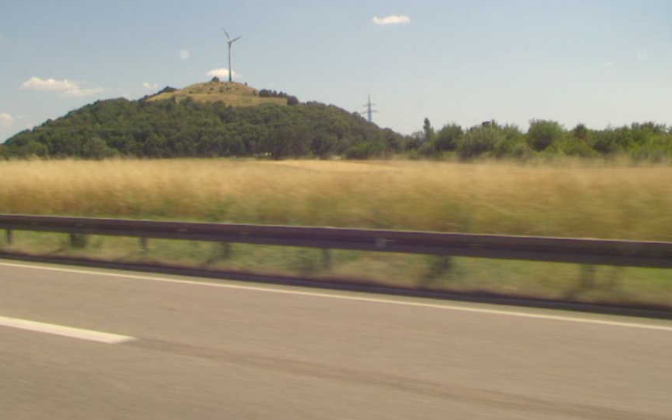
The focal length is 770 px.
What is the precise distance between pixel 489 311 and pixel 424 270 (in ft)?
6.39

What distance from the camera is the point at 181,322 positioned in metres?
8.38

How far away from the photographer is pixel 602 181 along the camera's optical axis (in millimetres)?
15645

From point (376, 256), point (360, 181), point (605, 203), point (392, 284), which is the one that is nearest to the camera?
point (392, 284)

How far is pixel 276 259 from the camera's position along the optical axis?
12442mm

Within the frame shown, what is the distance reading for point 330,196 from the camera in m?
16.2

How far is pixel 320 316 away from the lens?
8.74m

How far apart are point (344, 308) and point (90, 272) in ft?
18.2

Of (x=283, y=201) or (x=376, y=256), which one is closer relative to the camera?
(x=376, y=256)

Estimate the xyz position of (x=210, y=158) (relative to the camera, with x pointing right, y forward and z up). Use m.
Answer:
(-3.21, 19.73, 1.29)

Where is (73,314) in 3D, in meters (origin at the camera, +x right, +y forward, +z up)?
(-2.97, 8.85, -1.13)

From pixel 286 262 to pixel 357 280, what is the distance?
178 centimetres

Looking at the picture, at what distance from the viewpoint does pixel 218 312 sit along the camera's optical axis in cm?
900

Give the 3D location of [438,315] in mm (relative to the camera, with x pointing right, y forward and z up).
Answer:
(1189, 8838, -1159)

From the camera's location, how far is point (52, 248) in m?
15.2

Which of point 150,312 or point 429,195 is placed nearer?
point 150,312

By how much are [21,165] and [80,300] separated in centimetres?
1621

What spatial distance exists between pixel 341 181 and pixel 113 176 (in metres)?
6.31

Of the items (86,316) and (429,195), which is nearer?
(86,316)

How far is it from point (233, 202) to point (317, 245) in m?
6.35

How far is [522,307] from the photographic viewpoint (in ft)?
30.6

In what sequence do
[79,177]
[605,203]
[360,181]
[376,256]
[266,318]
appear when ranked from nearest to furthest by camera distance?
[266,318]
[376,256]
[605,203]
[360,181]
[79,177]

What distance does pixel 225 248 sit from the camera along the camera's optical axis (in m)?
13.0
